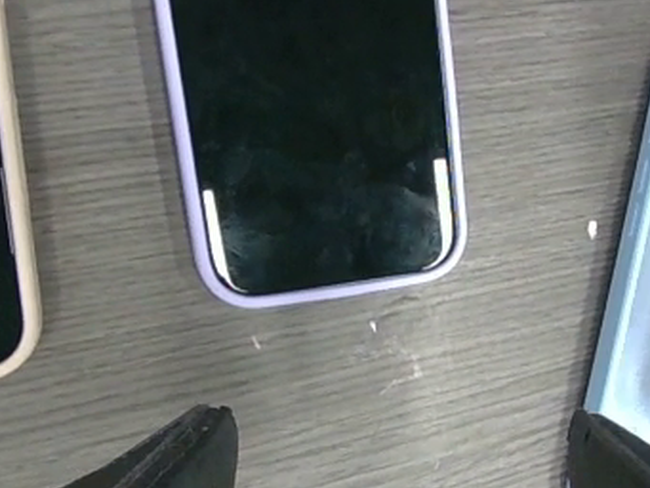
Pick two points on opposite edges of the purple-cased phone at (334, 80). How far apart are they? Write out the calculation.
Real span ~ 7.5 cm
Endpoints: (168, 96), (452, 69)
Span in the image = sqrt((452 - 168)**2 + (96 - 69)**2) = 285 px
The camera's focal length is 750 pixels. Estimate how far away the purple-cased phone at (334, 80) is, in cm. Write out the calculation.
Distance = focal length * real span / span in the image = 750 * 7.5 / 285 = 19.7 cm
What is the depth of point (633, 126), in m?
0.24
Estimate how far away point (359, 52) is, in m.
0.20
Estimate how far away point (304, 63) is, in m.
0.19
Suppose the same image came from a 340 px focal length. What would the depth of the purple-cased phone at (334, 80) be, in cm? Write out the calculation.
Distance = focal length * real span / span in the image = 340 * 7.5 / 285 = 8.9 cm
